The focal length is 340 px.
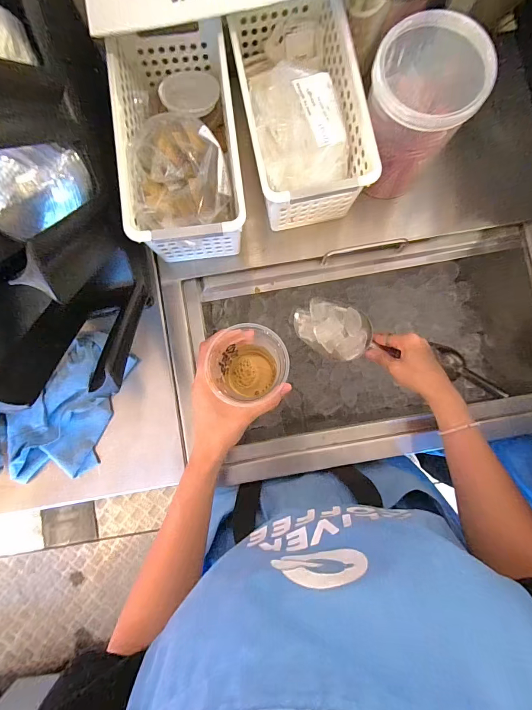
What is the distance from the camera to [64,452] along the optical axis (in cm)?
46.0

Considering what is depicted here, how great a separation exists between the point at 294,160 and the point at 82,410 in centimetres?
42.4

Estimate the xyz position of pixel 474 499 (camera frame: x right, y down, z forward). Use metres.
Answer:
(0.236, 0.164, 0.389)

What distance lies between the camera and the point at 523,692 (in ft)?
0.52

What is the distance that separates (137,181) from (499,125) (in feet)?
1.88

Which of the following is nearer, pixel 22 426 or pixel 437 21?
pixel 437 21

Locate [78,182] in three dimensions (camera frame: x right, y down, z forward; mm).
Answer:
(-196, -180, 357)

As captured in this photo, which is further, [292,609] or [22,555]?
[22,555]

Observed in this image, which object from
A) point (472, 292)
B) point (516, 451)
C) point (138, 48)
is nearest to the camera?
point (138, 48)

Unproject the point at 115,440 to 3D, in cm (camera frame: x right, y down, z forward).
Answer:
(-21.2, 12.0, 48.0)

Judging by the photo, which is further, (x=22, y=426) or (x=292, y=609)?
(x=22, y=426)

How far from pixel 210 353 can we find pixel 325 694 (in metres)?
0.29

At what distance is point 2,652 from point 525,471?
5.556ft

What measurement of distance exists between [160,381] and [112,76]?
1.197ft

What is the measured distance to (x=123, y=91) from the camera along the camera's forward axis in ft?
1.33

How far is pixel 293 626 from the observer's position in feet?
0.60

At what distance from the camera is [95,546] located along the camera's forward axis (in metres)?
1.25

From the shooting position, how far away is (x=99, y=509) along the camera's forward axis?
125.9cm

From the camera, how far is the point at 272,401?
393 millimetres

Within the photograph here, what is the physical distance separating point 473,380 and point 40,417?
702 mm

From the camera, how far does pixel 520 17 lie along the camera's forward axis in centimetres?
50.0

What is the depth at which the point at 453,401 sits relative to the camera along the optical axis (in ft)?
1.45

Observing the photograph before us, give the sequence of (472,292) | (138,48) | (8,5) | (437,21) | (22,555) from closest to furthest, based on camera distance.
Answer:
(8,5)
(437,21)
(138,48)
(472,292)
(22,555)
